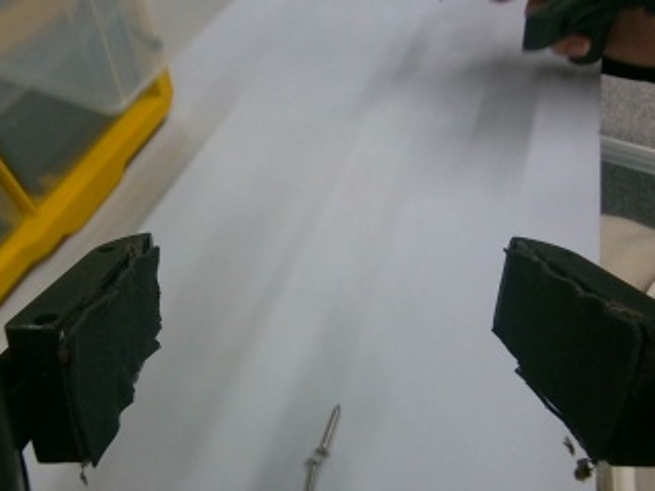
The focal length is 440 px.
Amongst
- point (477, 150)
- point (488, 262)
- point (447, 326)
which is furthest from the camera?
point (477, 150)

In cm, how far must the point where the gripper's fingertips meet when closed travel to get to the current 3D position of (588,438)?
6.2

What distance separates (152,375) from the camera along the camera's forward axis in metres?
0.215

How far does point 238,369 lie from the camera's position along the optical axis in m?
0.222

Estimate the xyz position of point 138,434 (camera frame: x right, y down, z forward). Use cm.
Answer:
(-8.8, 8.9, 19.9)

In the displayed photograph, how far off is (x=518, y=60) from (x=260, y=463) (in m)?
0.383

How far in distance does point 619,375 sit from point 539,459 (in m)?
0.168

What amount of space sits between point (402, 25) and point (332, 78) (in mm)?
109

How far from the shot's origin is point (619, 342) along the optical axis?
0.072 meters

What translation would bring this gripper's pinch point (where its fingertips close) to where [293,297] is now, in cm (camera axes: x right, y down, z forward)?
(-1.9, 2.3, 13.6)

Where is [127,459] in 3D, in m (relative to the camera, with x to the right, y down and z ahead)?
(-0.090, 0.097, 0.192)

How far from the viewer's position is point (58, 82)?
14.9cm

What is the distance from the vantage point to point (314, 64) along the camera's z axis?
0.380 metres

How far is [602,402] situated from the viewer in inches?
2.97

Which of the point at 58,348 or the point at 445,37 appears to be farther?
the point at 445,37

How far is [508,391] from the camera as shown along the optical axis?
22.9 cm

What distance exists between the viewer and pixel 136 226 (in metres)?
0.268

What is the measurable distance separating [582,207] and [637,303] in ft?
0.858

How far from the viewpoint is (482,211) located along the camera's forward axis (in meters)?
0.298

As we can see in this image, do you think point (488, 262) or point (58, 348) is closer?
point (58, 348)

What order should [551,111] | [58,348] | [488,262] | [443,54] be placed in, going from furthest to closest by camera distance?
1. [443,54]
2. [551,111]
3. [488,262]
4. [58,348]

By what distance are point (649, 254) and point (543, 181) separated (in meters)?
0.122

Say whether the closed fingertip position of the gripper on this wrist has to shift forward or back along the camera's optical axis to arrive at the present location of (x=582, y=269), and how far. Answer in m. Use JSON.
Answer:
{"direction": "back", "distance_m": 0.026}

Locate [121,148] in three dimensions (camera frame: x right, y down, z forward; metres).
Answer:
(-0.134, -0.064, 0.277)

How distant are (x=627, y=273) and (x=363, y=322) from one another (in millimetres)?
234

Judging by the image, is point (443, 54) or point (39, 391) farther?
point (443, 54)

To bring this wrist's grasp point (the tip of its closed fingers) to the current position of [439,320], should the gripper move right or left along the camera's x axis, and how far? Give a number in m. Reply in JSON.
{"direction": "right", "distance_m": 0.061}
